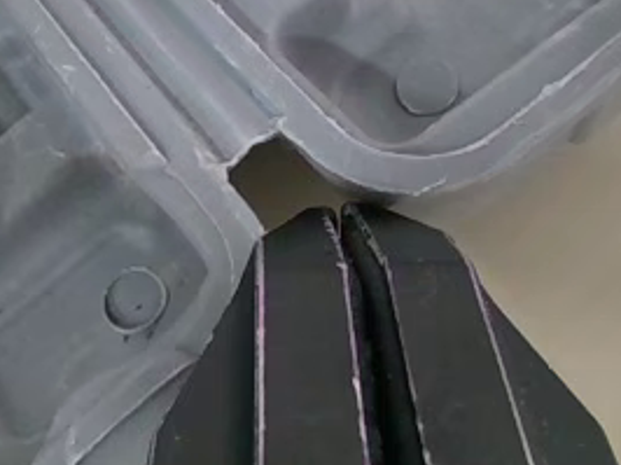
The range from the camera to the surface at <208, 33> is 104 mm.
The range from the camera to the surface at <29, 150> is 113 mm.
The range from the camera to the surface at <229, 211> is 95 mm.
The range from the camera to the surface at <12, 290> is 114 mm.
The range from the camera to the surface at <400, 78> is 109 mm.
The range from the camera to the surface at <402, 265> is 82 mm.
